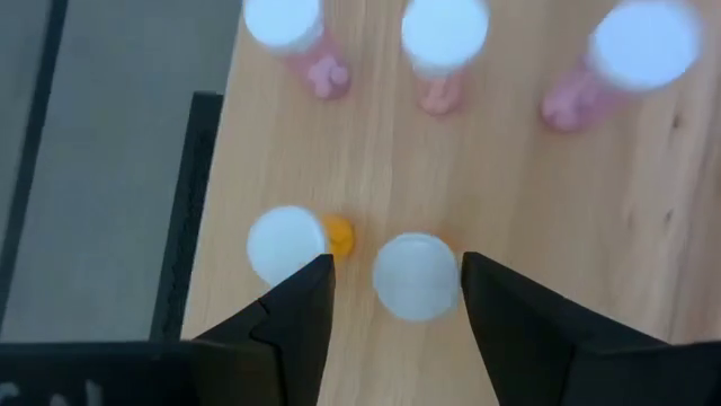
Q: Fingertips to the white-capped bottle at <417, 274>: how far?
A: 7 millimetres.
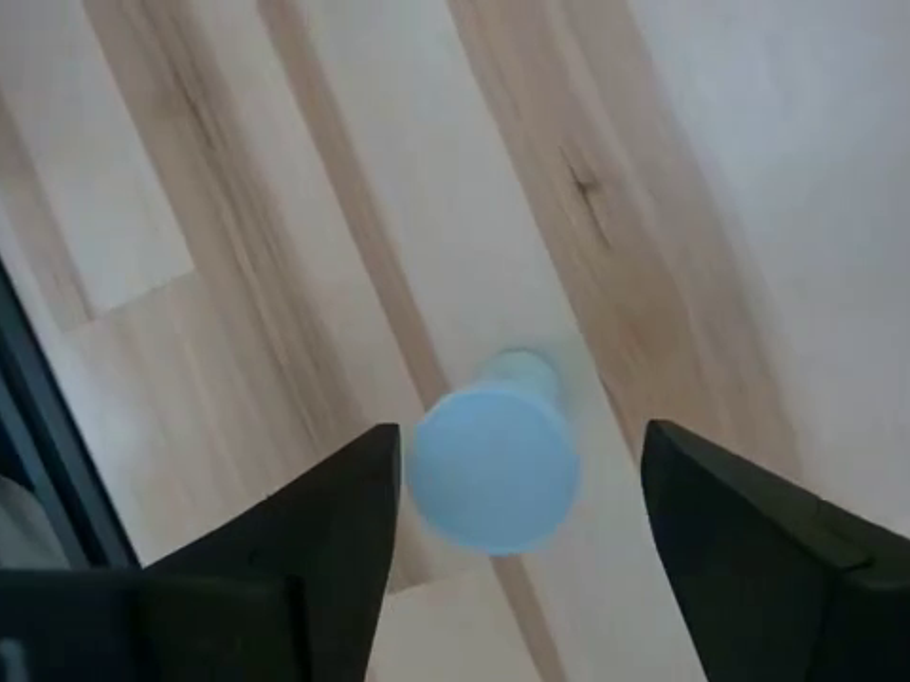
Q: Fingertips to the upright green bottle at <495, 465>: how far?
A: 15 millimetres.
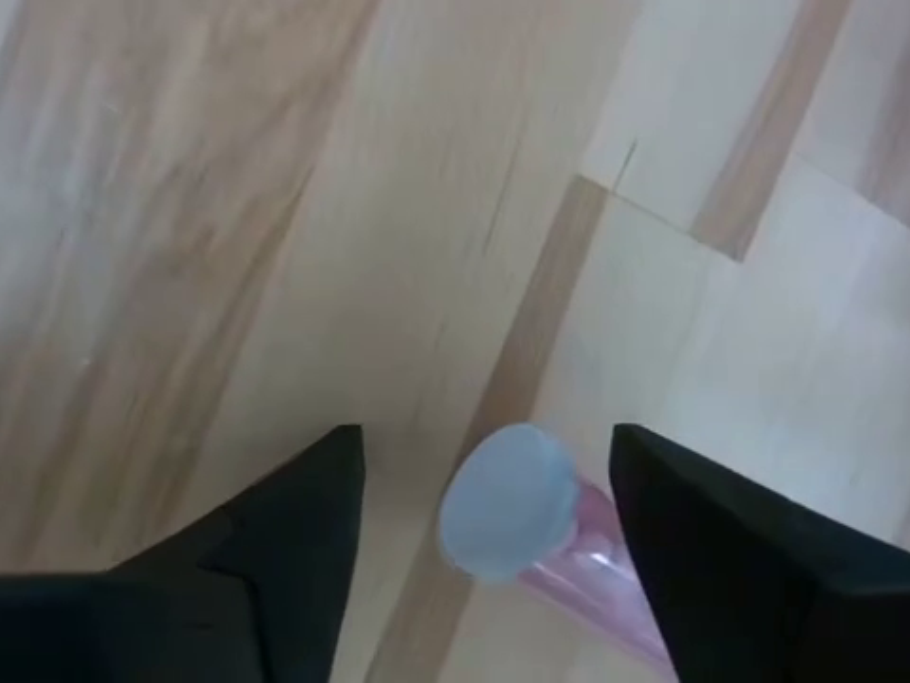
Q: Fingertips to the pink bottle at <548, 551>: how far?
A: 26 millimetres.
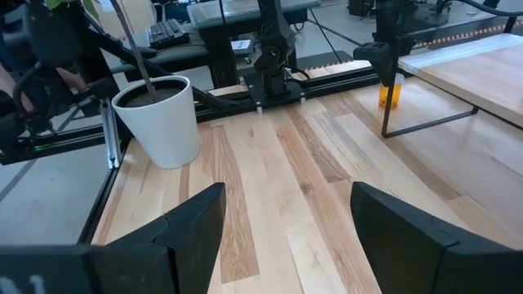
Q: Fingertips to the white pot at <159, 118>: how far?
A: 378 millimetres.
